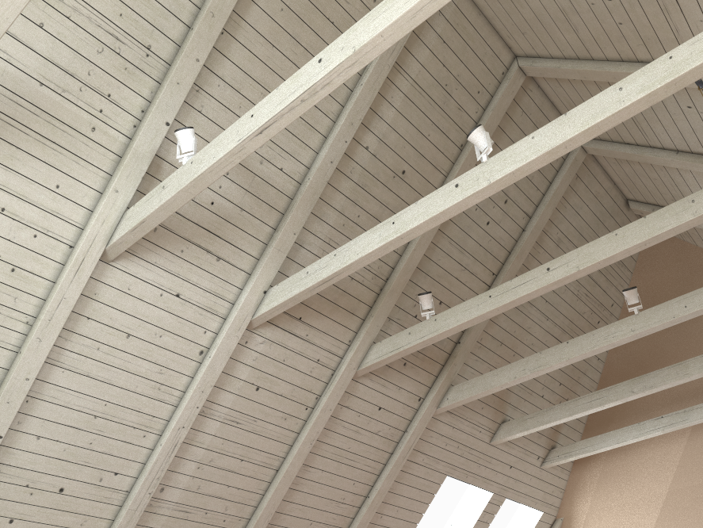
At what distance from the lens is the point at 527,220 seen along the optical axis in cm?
334

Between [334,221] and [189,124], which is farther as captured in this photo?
[334,221]

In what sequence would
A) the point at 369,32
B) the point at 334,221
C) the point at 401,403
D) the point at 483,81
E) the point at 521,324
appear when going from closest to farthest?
the point at 369,32 < the point at 334,221 < the point at 483,81 < the point at 401,403 < the point at 521,324

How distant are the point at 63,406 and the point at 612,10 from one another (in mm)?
2187

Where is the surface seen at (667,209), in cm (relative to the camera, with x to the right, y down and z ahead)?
(102, -17, 232)

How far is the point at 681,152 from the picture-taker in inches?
118

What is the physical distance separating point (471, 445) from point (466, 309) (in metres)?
1.25

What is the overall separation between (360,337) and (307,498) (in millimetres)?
792

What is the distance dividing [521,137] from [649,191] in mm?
830

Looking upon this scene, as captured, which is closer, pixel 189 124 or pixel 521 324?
pixel 189 124

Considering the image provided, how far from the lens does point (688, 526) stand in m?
4.05

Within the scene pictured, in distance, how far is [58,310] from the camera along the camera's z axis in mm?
2103

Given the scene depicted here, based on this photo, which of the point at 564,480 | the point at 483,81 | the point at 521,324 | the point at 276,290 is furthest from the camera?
the point at 564,480

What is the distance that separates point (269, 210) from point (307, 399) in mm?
836

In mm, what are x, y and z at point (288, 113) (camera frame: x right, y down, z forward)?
(-157, -364, 1785)

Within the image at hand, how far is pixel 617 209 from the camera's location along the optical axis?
3.74 metres

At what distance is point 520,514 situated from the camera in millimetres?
4399

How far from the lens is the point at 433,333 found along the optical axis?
8.97ft

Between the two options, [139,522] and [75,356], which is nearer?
[75,356]

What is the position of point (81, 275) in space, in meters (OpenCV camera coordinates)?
(-0.82, 0.04, 2.12)

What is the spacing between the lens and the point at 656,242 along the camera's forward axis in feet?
7.66

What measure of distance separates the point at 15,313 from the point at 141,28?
2.97 feet

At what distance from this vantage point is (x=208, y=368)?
8.13 ft
